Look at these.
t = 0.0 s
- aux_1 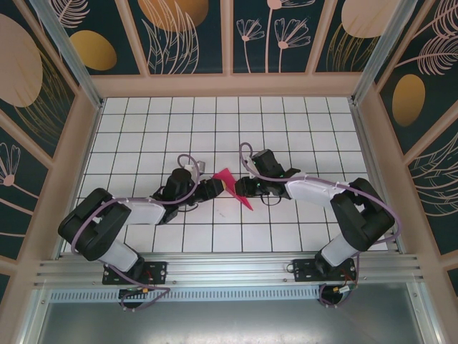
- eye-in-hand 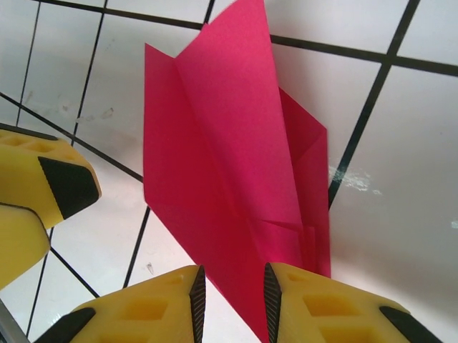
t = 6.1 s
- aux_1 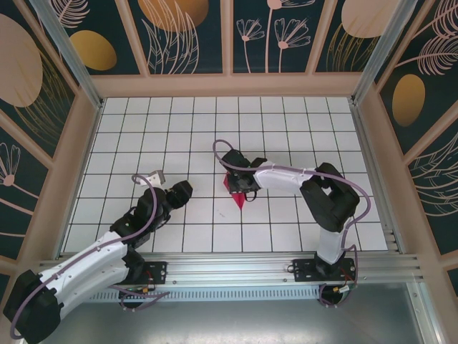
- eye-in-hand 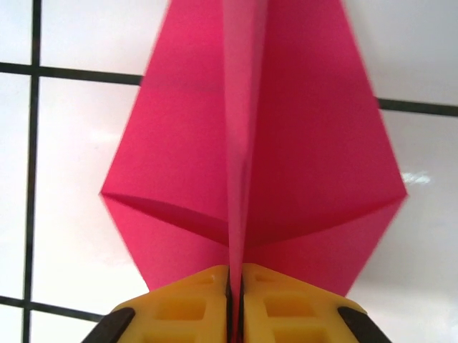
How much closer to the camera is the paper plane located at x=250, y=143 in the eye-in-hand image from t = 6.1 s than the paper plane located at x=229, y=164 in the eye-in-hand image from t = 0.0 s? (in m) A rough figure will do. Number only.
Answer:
0.04
